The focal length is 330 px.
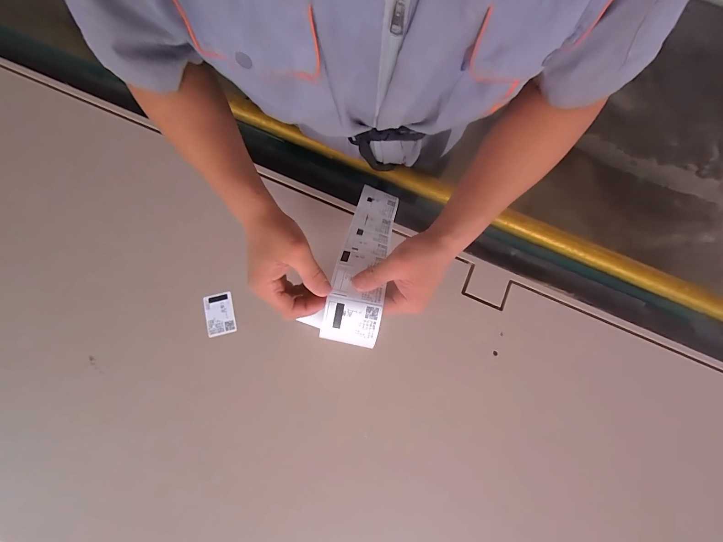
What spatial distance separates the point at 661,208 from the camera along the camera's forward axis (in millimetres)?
1553

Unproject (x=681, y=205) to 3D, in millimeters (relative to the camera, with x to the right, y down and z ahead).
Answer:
(1494, -307, 1550)

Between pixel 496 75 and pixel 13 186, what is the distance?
5.024 ft

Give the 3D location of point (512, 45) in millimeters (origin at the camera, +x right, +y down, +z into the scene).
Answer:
(116, -174, 255)

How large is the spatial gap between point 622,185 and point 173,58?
1.936m

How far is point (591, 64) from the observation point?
0.298 m

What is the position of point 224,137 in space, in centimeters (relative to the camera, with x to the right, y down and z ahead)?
(-15.4, -15.0, 37.3)

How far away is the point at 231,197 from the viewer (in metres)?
0.348

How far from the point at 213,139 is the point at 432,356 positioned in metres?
0.673

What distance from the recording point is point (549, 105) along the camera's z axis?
0.342m

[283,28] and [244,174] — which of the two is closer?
[283,28]

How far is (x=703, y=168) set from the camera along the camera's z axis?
5.356 feet

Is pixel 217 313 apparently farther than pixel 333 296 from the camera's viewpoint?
Yes

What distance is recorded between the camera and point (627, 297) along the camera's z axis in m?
0.547

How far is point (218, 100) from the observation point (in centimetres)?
37.7

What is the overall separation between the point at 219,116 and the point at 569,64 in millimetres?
358

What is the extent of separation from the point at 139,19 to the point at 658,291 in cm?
77.8

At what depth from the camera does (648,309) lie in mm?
545

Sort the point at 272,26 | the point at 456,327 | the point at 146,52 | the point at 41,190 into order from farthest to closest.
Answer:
the point at 41,190, the point at 456,327, the point at 146,52, the point at 272,26

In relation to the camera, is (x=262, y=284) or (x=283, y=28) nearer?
(x=283, y=28)

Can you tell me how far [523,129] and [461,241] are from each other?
0.134 metres

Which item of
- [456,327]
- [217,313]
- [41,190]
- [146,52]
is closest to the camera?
[146,52]

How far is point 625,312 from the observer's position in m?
0.534
